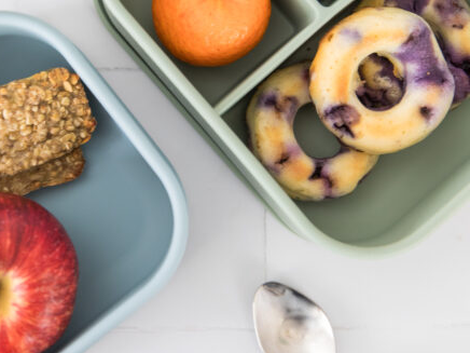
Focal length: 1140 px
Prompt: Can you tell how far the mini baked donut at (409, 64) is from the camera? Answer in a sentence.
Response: Along the camera's viewing axis, the mini baked donut at (409, 64) is 473 mm out.

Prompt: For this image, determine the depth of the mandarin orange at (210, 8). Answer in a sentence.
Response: From the lens, the mandarin orange at (210, 8) is about 469 mm away.

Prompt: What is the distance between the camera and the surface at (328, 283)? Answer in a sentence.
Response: Along the camera's viewing axis, the surface at (328, 283) is 531 mm out.

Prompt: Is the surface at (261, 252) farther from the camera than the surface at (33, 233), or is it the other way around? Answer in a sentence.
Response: Of the surface at (261, 252) and the surface at (33, 233), the camera is farther from the surface at (261, 252).

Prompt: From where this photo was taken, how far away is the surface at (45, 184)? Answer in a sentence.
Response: Along the camera's viewing axis, the surface at (45, 184) is 503 mm out.

